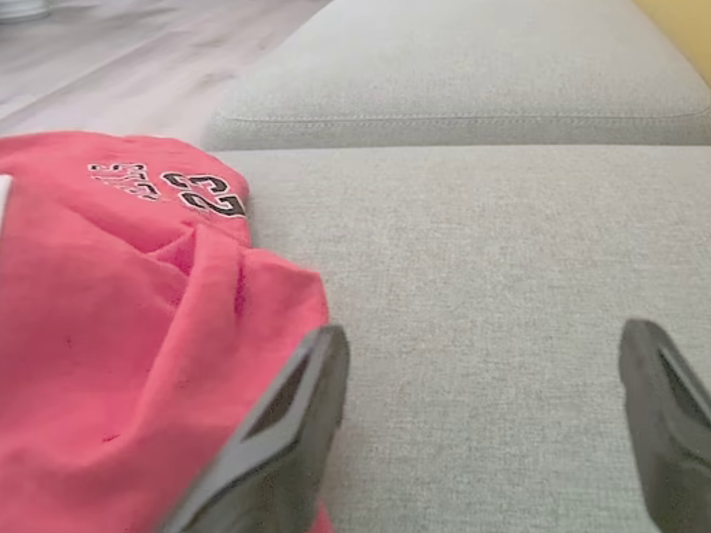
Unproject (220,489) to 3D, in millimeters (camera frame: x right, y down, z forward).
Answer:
(-15, 26, 80)

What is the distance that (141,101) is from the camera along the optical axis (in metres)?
2.087

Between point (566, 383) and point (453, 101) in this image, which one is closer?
point (566, 383)

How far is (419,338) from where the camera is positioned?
0.270m

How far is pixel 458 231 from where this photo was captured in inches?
13.41

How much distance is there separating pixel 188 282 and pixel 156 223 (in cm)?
8.6

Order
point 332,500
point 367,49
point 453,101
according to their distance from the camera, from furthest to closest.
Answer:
point 367,49 → point 453,101 → point 332,500

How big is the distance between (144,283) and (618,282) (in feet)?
0.649

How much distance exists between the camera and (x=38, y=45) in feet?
9.597

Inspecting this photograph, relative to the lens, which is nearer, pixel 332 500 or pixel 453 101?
pixel 332 500

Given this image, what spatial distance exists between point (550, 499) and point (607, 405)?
4.6 centimetres

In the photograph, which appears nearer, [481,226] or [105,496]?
[105,496]

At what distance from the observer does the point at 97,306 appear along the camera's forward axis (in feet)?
0.597

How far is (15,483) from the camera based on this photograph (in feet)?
0.499

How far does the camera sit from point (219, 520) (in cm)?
7.6

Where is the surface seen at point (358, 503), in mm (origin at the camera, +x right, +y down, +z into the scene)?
(1, 74, 210)

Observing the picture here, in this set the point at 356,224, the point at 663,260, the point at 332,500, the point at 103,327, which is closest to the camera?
the point at 103,327

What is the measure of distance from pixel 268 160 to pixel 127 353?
0.310 meters

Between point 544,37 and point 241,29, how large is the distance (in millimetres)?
2344

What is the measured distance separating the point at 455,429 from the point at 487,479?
2.3 centimetres

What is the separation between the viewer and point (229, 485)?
80mm

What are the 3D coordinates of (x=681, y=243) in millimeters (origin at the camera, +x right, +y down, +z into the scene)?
(161, -12, 312)

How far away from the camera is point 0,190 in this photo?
7.49 inches
